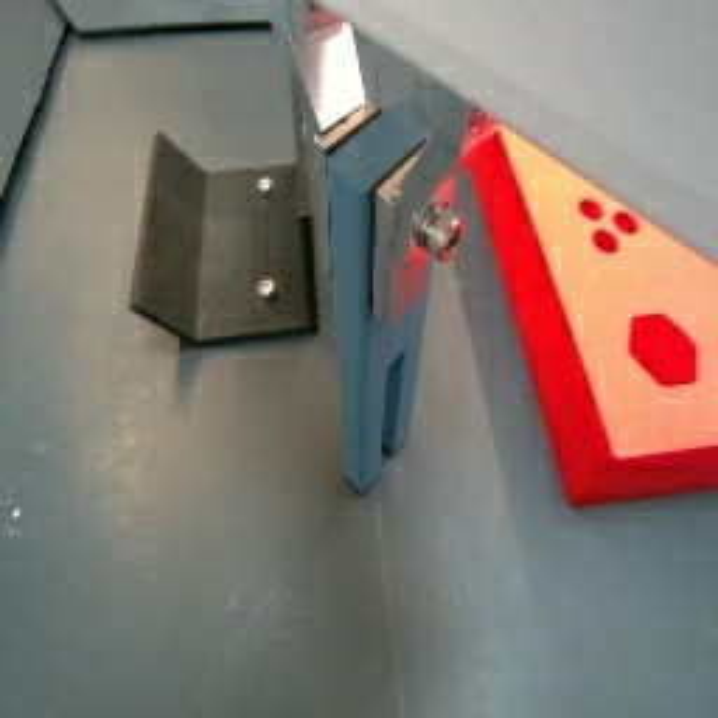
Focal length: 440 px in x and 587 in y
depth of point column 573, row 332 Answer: 224 mm.
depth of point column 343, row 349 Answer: 181 mm.
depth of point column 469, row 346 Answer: 281 mm.
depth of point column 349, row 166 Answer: 129 mm.
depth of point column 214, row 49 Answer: 421 mm.
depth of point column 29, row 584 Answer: 218 mm.
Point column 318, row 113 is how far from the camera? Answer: 132 mm.
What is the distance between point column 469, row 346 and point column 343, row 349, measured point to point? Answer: 127 mm.
